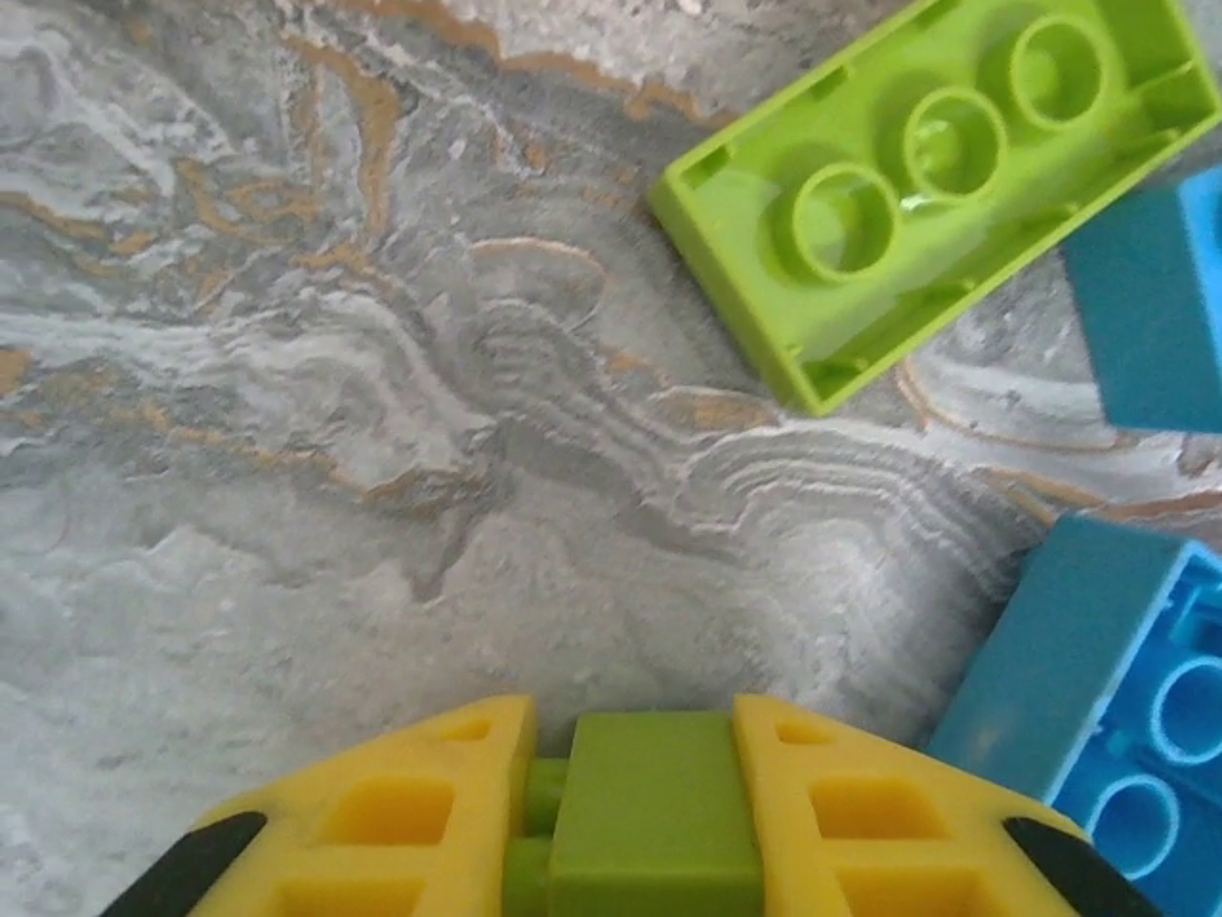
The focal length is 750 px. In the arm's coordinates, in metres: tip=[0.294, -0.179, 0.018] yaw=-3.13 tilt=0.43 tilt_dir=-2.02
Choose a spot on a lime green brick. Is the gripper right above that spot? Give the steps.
Lime green brick: pixel (646, 841)
Going straight down, the gripper lands at: (630, 741)
Gap right in the picture ≈ -0.003 m
Gap up in the picture ≈ 0.001 m
Picture right, in the arm's axes = (cos(yaw), sin(yaw)) = (cos(-3.13), sin(-3.13)) = (-1.000, -0.012)
Picture up, in the arm's axes = (-sin(yaw), cos(yaw)) = (0.012, -1.000)
Move = gap right * picture right + gap up * picture up = -0.003 * (-1.000, -0.012) + 0.001 * (0.012, -1.000) = (0.003, -0.001) m
Goal = tip + move = (0.294, -0.179) + (0.003, -0.001) = (0.297, -0.180) m
Length of the move = sqrt(0.003^2 + (-0.001)^2) = 0.003 m
Lined up (within 0.02 m)? 0.003 < 0.02, so yes
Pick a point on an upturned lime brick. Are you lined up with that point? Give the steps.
Upturned lime brick: pixel (936, 182)
Going straight down, the gripper lands at: (630, 741)
Gap right in the picture ≈ 0.037 m
Gap up in the picture ≈ 0.069 m
Picture right, in the arm's axes = (cos(yaw), sin(yaw)) = (cos(-3.13), sin(-3.13)) = (-1.000, -0.012)
Picture up, in the arm's axes = (-sin(yaw), cos(yaw)) = (0.012, -1.000)
Move = gap right * picture right + gap up * picture up = 0.037 * (-1.000, -0.012) + 0.069 * (0.012, -1.000) = (-0.036, -0.069) m
Goal = tip + move = (0.294, -0.179) + (-0.036, -0.069) = (0.258, -0.248) m
Length of the move = sqrt((-0.036)^2 + (-0.069)^2) = 0.078 m
Lined up (within 0.02 m)? 0.078 >= 0.02, so no
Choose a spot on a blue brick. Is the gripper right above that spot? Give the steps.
Blue brick: pixel (1108, 688)
Going straight down, the gripper lands at: (630, 741)
Gap right in the picture ≈ 0.050 m
Gap up in the picture ≈ 0.010 m
Picture right, in the arm's axes = (cos(yaw), sin(yaw)) = (cos(-3.13), sin(-3.13)) = (-1.000, -0.012)
Picture up, in the arm's axes = (-sin(yaw), cos(yaw)) = (0.012, -1.000)
Move = gap right * picture right + gap up * picture up = 0.050 * (-1.000, -0.012) + 0.010 * (0.012, -1.000) = (-0.050, -0.011) m
Goal = tip + move = (0.294, -0.179) + (-0.050, -0.011) = (0.244, -0.190) m
Length of the move = sqrt((-0.050)^2 + (-0.011)^2) = 0.051 m
Lined up (within 0.02 m)? 0.051 >= 0.02, so no
